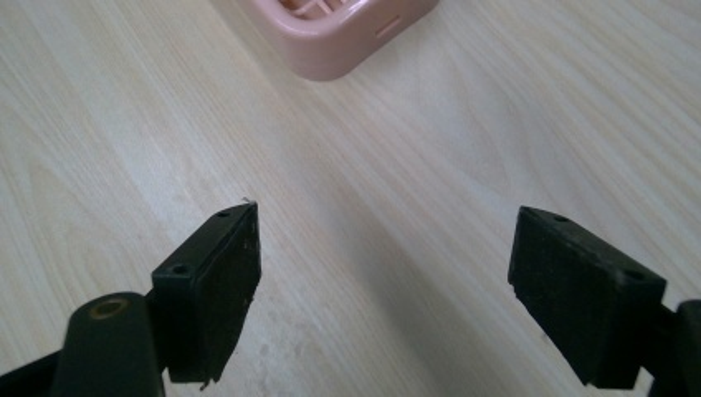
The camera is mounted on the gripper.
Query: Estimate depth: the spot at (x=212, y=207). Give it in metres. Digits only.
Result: 0.165
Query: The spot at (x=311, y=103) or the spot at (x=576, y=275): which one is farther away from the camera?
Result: spot at (x=311, y=103)
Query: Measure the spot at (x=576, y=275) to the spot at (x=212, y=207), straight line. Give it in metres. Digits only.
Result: 0.143
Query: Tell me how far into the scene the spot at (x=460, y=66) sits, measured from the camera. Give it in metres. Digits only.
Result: 0.164
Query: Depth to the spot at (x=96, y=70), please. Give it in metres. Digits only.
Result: 0.178
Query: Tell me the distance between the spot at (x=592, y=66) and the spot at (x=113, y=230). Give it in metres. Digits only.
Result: 0.232
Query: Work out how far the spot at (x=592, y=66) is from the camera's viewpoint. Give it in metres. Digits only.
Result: 0.160
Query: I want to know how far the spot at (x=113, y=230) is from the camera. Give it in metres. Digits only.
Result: 0.167
